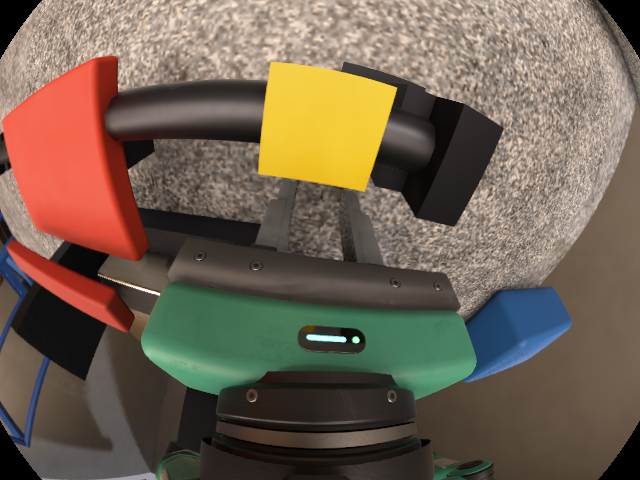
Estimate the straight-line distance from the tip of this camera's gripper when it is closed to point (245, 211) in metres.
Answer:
0.077

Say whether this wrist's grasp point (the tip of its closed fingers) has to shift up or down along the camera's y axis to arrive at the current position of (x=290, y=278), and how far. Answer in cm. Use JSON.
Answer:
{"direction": "down", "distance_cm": 4.4}

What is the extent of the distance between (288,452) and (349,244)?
0.100 metres

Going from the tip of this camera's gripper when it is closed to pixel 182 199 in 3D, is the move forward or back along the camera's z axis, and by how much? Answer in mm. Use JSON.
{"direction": "forward", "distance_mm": 24}

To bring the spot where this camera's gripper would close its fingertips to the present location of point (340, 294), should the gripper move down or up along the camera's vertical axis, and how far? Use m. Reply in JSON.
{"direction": "down", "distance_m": 0.049}

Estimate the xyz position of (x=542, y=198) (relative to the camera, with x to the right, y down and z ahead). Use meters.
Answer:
(0.283, -0.053, 0.176)

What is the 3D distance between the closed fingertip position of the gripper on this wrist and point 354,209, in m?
0.035

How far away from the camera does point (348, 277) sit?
7.6 centimetres

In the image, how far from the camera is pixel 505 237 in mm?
218

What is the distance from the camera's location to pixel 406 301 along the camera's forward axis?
0.072 meters

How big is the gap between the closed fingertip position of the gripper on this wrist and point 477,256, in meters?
0.228

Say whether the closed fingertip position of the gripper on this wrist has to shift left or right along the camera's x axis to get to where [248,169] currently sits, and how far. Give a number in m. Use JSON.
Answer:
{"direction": "left", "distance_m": 0.058}

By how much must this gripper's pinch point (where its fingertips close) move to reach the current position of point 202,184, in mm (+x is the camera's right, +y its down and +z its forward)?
(-105, -19, 15)

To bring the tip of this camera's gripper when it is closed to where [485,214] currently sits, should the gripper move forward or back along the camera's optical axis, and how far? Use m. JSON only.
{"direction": "forward", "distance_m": 0.035}

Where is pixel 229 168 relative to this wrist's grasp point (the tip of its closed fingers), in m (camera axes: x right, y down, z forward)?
(-0.075, -0.028, 0.007)

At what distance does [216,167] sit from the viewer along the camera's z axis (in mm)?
167

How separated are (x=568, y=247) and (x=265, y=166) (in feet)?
1.751

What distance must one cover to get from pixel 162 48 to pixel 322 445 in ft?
0.765

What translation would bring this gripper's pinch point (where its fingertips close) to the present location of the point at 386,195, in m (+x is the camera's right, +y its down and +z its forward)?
(0.060, -0.008, 0.025)

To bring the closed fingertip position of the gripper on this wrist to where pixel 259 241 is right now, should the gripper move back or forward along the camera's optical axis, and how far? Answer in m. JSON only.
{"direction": "back", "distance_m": 0.063}
